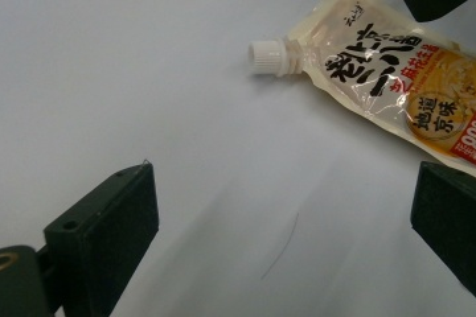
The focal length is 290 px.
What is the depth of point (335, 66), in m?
0.154
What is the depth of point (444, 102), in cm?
13.3
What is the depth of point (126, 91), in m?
0.163
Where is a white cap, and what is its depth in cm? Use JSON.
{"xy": [266, 50], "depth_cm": 15.4}
